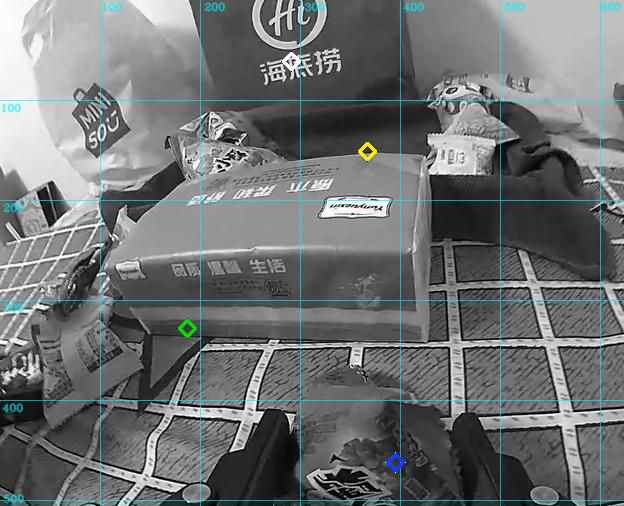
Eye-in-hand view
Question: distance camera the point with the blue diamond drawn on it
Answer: about 78 millimeters

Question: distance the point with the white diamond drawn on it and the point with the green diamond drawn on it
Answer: about 322 millimeters

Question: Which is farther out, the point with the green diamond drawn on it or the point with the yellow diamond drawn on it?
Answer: the point with the yellow diamond drawn on it

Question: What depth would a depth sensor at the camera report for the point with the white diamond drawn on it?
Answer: about 393 millimeters

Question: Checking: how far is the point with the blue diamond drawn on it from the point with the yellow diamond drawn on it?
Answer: about 310 millimeters

